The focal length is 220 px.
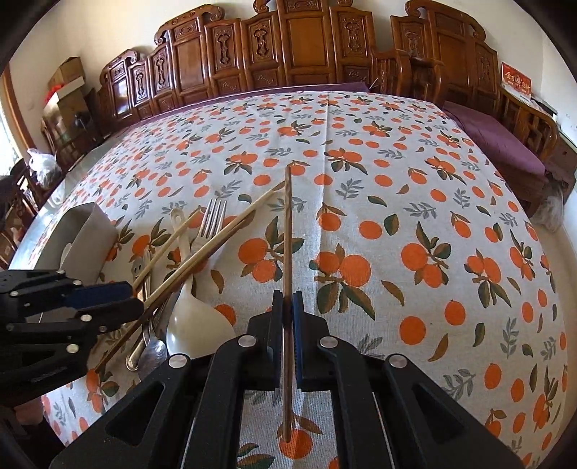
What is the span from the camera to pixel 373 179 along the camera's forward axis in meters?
0.229

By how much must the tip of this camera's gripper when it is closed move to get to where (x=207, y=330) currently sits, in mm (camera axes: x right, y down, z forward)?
(-52, 20, 0)

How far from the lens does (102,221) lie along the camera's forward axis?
20.4 centimetres

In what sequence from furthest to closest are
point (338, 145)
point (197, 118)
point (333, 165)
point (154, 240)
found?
point (197, 118) → point (338, 145) → point (333, 165) → point (154, 240)

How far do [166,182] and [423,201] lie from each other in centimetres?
33.9

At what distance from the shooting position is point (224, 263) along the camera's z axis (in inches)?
7.27

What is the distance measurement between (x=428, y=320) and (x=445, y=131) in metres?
0.379

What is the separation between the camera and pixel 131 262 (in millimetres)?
201

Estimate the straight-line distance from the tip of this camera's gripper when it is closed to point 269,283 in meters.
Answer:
0.042

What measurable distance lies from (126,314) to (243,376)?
0.366 ft

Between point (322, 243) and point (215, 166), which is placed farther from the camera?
point (215, 166)

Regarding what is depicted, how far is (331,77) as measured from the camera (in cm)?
89.5

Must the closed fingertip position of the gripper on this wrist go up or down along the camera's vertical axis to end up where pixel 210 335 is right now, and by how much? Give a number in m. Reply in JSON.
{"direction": "down", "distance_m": 0.023}

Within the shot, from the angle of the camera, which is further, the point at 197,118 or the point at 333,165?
the point at 197,118

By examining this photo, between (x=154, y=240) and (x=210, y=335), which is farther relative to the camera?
(x=154, y=240)

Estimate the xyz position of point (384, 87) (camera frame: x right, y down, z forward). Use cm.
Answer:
(38.2, -61.3, 65.0)

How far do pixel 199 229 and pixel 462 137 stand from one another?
1.573 ft

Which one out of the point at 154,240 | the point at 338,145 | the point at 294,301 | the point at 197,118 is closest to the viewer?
the point at 294,301

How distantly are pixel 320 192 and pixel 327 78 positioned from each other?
3.494ft

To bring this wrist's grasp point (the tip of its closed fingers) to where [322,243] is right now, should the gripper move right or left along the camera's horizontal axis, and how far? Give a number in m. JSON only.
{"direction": "right", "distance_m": 0.028}

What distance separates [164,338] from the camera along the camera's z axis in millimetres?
146

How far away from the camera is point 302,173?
24.9 centimetres

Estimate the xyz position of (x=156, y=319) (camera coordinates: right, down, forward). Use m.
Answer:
(-0.111, 0.064, 0.157)

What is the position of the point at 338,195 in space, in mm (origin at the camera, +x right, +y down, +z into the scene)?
(52, -49, 219)

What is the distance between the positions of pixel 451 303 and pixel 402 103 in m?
0.493

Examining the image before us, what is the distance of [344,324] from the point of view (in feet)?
0.464

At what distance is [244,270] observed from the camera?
179 mm
